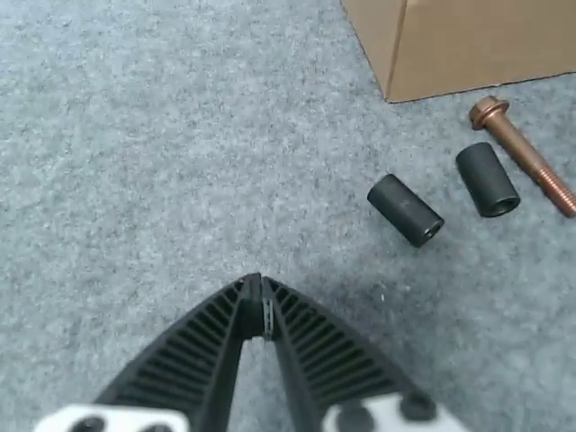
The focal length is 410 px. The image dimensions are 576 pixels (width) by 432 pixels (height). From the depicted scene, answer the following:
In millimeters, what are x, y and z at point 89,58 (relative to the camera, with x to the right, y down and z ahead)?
(-134, -107, 278)

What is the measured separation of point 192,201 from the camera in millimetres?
215

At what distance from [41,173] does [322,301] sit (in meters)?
0.173

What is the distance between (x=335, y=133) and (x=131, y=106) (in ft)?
0.416

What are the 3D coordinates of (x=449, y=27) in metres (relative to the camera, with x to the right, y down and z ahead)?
(0.078, -0.090, 0.195)

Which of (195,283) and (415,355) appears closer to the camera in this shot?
(415,355)

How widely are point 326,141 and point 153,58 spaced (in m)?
0.136

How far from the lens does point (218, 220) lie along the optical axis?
208 millimetres

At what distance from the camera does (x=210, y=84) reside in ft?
0.851

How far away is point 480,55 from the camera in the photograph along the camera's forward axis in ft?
0.698

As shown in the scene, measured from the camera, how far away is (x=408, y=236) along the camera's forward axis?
0.188m

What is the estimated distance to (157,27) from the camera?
0.292 metres

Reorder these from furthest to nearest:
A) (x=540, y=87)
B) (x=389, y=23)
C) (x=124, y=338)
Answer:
1. (x=540, y=87)
2. (x=389, y=23)
3. (x=124, y=338)

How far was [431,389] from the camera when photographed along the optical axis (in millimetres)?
164

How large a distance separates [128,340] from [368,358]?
0.126m

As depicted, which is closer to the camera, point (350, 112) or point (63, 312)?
point (63, 312)

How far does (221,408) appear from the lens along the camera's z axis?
0.304ft

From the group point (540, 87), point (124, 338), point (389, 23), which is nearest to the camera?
point (124, 338)

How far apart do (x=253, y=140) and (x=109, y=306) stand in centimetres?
11.5

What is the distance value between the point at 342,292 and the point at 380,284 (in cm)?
1.8

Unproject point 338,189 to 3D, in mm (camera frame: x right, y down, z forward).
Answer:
(27, -14, 213)

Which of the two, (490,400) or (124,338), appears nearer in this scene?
(490,400)

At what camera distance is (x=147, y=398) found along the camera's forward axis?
79 mm
